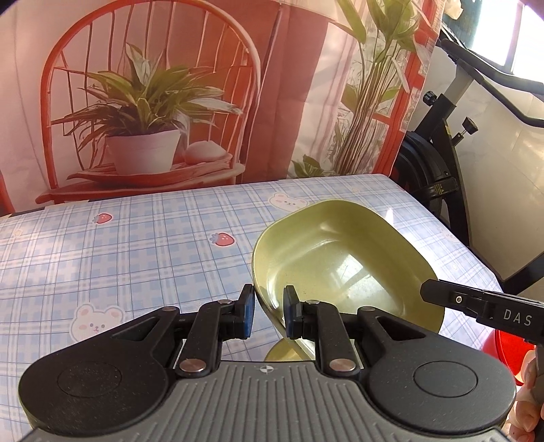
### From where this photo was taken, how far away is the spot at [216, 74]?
approximately 0.384 m

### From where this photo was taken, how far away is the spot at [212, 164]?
approximately 0.520 m

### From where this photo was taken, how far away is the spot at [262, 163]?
approximately 0.584 m

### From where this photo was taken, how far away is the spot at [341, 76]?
approximately 0.479 m

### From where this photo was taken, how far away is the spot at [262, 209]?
approximately 0.397 m

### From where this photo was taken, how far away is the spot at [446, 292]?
approximately 0.157 m

